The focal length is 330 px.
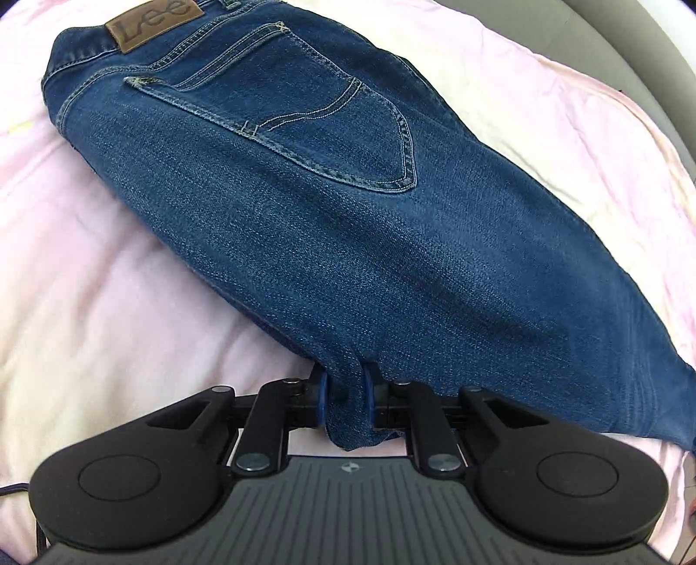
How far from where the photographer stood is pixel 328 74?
7.34 inches

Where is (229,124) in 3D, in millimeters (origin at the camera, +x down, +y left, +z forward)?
(-90, 68, 149)

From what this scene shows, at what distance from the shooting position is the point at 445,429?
2.89 inches

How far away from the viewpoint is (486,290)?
0.172 metres

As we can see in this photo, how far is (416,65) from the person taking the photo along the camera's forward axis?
0.285 m

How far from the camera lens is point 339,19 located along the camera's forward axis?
0.270 m

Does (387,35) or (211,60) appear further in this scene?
(387,35)

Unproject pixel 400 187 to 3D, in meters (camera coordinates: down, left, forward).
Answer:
(-0.061, -0.027, 0.182)

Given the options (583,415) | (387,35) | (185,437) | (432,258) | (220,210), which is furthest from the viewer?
(387,35)

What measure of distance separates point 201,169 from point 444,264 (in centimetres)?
13.2

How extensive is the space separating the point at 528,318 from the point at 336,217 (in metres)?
0.135

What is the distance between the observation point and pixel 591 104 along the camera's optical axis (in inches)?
17.90

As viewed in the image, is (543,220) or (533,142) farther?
(533,142)

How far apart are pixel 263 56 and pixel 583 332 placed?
1.049ft

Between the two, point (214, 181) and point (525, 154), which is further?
point (525, 154)

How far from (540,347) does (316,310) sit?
0.154 m

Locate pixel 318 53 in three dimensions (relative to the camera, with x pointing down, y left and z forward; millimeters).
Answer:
(-168, 25, 183)

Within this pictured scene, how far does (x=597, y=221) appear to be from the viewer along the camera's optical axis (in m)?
0.329

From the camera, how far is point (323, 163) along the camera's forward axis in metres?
0.163

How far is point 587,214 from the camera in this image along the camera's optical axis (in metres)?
0.320

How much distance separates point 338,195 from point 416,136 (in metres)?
0.092

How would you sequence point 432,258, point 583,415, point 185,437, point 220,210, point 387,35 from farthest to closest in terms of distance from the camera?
point 387,35, point 583,415, point 432,258, point 220,210, point 185,437

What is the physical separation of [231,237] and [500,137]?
296 mm
